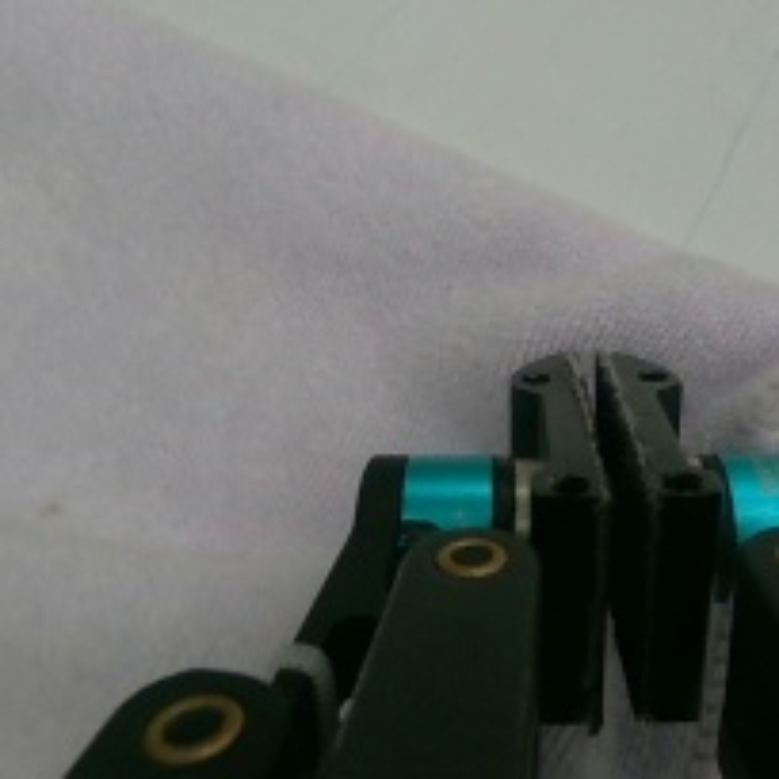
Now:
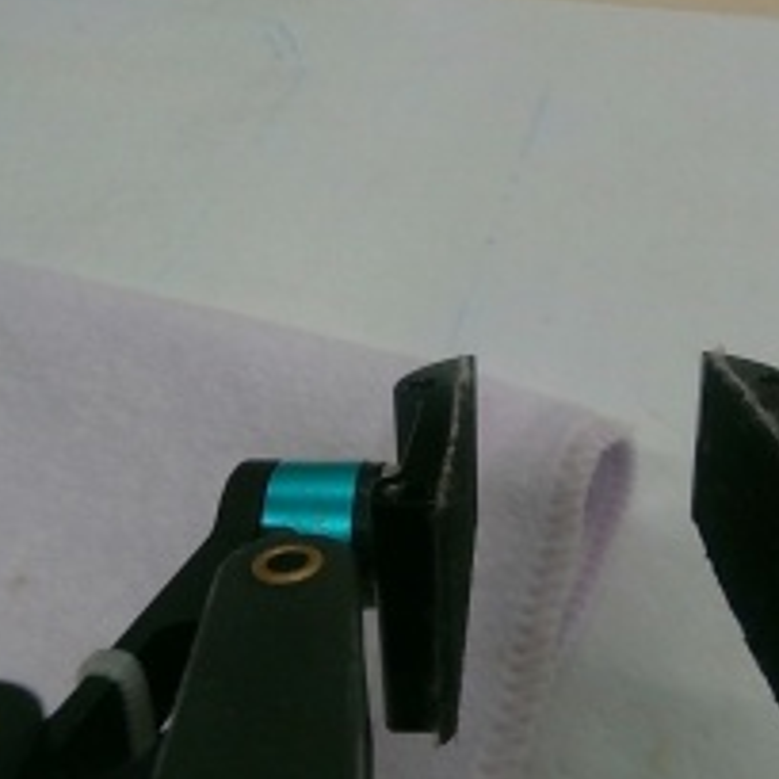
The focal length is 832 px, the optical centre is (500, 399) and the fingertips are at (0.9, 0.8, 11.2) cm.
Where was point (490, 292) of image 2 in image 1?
[776, 115]
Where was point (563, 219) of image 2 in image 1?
out of view
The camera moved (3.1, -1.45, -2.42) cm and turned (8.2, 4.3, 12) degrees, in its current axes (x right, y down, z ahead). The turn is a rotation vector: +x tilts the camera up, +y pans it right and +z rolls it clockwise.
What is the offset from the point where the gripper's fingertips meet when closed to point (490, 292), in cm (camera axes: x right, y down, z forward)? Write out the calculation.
Match in image 1: (776, 115)
Lens distortion: small
With the camera's turn undone = (776, 115) rotated by (-8.2, -4.3, -12) degrees = (650, 205)
Disparity in x = 650 − 490 = 160 px
Pixels from centre = 650 − 500 = 150 px
Depth = (focal length × move right − pixels from centre × move ahead) ÷ disparity = (832 × 3.1 − 150 × (-2.42)) ÷ 160 = (2579.2 − (-363)) ÷ 160 = 2942.2 ÷ 160 = 18.4 cm
Right of the camera = (x − centre x) × depth ÷ focal length = (490 − 500) × 18.4 ÷ 832 = -0.2 cm
Down from the camera = (y − centre y) × depth ÷ focal length = (292 − 399) × 18.4 ÷ 832 = -2.4 cm
Offset = (right, down, depth) − fingertips = (-0.2, -2.4, 18.4) − (0.9, 0.8, 11.2) = (-1.1, -3.2, 7.2) cm
Between the fingers? no
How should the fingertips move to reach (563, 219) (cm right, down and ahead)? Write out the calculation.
Match in image 1: out of view, so can't triangulate
Depth by eye ≈ 19.3 cm
Right of the camera = (x − centre x) × depth ÷ focal length = (563 − 500) × 19.3 ÷ 832 = 1.5 cm
Down from the camera = (y − centre y) × depth ÷ focal length = (219 − 399) × 19.3 ÷ 832 = -4.2 cm
Offset = (right, down, depth) − fingertips = (1.5, -4.2, 19.3) − (0.9, 0.8, 11.2) = (0.6, -5.0, 8.1) cm
Between the fingers? no
